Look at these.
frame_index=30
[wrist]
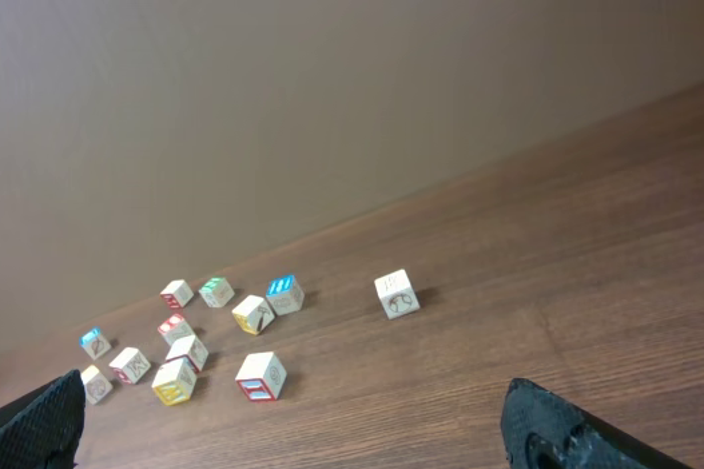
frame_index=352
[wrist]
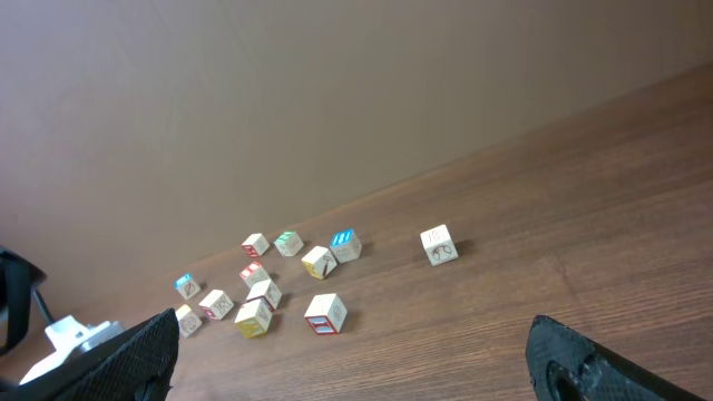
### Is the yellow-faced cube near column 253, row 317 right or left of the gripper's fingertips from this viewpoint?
Left.

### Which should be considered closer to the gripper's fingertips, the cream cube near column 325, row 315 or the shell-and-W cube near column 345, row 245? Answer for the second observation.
The cream cube.

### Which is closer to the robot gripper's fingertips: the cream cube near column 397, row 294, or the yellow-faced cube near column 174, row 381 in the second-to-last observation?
The cream cube.

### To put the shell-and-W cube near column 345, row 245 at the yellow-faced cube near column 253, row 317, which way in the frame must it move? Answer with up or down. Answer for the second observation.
Down.

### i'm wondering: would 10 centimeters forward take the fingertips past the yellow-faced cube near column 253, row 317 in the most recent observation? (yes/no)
No.

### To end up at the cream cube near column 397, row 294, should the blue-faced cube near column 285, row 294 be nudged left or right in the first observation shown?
Right.

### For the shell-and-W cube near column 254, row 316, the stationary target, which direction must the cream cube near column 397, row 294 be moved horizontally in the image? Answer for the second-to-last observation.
Left.

